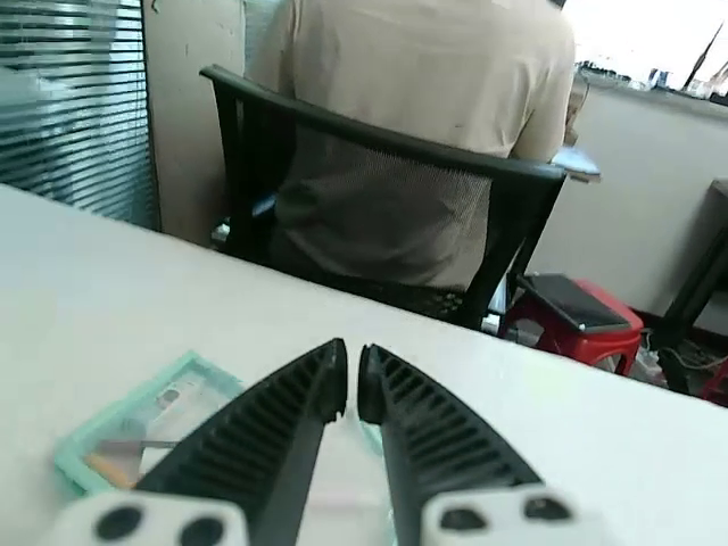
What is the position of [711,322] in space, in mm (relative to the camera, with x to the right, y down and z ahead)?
(1445, 235, 2114)

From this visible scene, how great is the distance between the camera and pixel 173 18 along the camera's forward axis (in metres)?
1.114

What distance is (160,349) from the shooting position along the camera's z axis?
1.394 feet

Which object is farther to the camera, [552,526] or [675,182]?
[675,182]

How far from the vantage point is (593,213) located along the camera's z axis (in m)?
2.196

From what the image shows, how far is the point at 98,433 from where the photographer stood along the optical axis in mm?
341

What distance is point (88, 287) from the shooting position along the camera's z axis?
1.571ft

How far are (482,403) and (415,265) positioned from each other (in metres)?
0.420

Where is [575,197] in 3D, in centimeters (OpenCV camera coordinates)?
(92.1, -28.7, 219.7)

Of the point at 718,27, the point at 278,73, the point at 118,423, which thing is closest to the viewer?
the point at 118,423

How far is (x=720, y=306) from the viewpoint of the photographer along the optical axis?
2082mm

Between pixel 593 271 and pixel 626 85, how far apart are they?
0.781 meters

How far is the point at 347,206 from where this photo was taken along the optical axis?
815 mm

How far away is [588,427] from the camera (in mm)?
442

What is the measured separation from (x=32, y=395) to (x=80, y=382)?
3.1 cm

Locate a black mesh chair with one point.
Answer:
(375, 217)

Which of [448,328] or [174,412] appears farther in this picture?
[448,328]

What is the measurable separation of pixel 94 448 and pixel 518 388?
0.341 metres

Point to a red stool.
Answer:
(569, 330)
